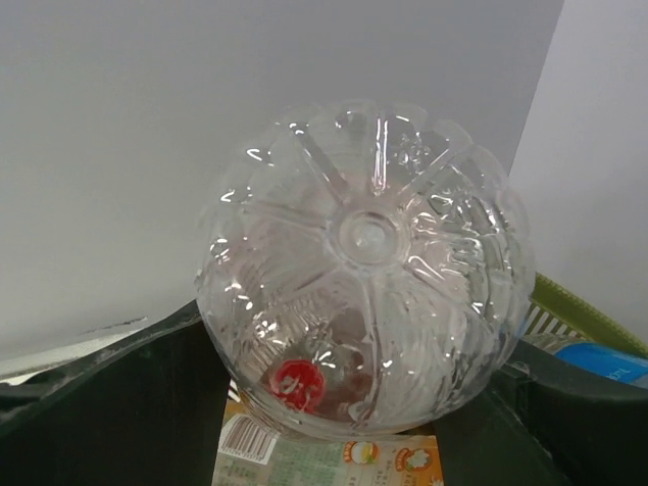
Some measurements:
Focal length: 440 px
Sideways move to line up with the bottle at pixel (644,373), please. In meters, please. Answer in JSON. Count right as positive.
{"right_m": 0.140}
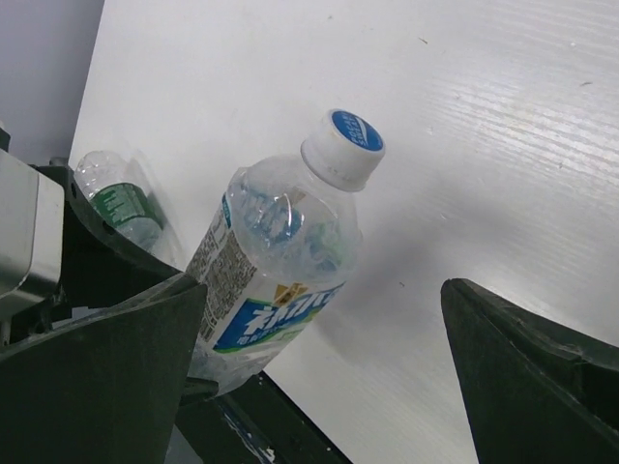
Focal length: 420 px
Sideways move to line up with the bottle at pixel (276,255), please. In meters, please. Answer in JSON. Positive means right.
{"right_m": -0.020}
